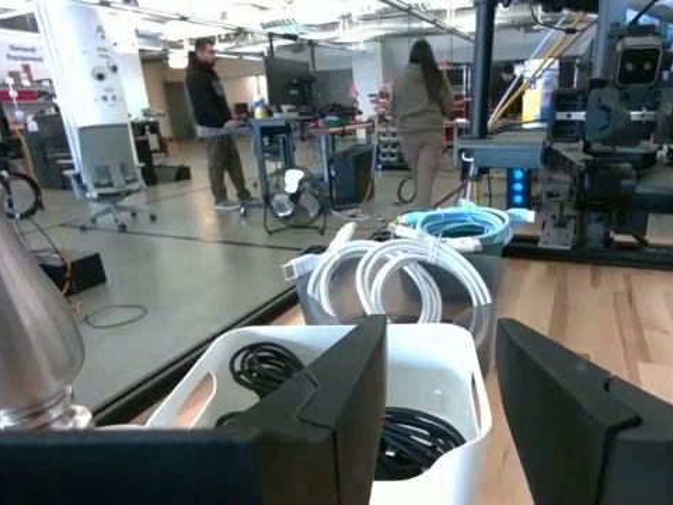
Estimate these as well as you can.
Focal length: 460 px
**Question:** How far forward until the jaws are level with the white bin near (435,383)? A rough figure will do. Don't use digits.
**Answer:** Seventeen centimetres

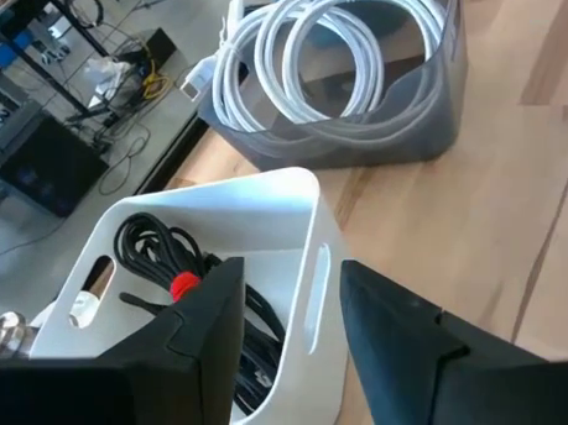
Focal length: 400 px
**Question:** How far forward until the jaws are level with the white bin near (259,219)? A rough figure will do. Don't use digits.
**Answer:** Seventeen centimetres

